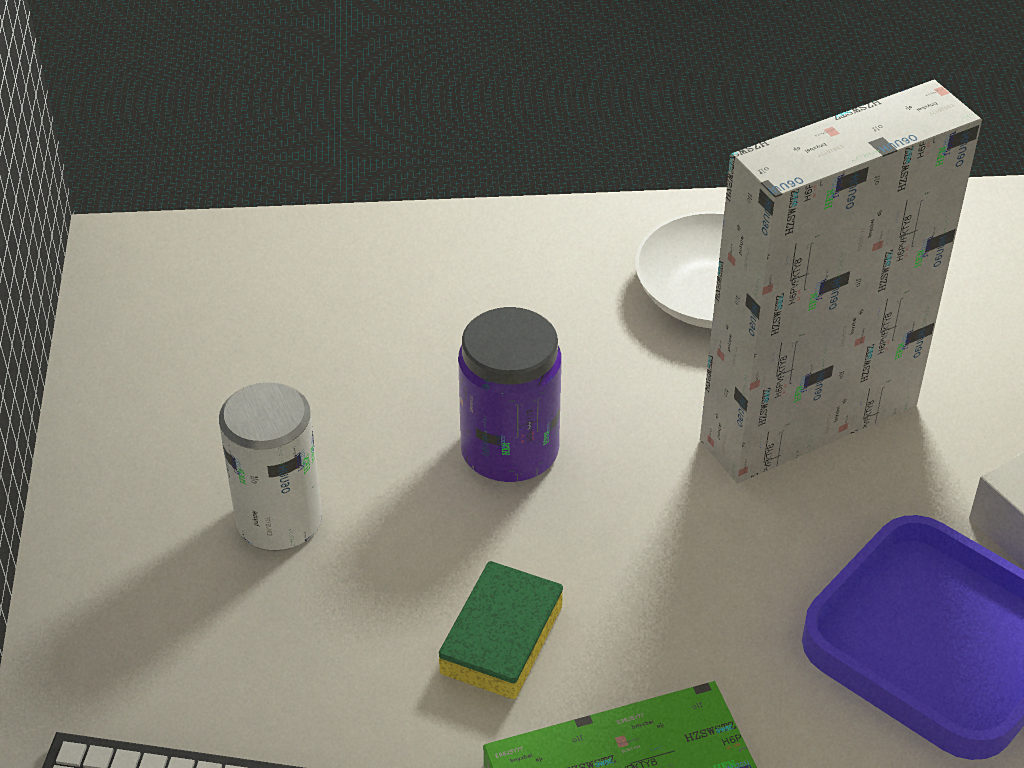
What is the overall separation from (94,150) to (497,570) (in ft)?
6.323

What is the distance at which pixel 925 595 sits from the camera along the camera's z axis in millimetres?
1358

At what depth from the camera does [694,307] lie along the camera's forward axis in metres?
1.573

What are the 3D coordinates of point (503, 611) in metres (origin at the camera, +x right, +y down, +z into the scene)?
(-0.006, 0.163, 1.319)

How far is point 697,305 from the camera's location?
1.575m

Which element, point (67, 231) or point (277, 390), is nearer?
point (277, 390)

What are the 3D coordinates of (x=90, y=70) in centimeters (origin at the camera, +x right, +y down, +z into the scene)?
(-73.8, -54.9, 322.5)

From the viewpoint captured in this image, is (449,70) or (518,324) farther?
(449,70)

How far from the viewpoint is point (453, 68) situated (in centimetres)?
322.9

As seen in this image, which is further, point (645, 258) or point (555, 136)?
point (555, 136)

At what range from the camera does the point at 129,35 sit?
3.298 metres

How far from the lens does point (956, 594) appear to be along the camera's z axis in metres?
1.359

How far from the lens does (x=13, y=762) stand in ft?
4.138

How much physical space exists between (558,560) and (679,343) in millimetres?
256

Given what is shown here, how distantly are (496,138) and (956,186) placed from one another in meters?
1.818

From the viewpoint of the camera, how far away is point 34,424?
1.468 metres

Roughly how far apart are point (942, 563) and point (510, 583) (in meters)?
0.327
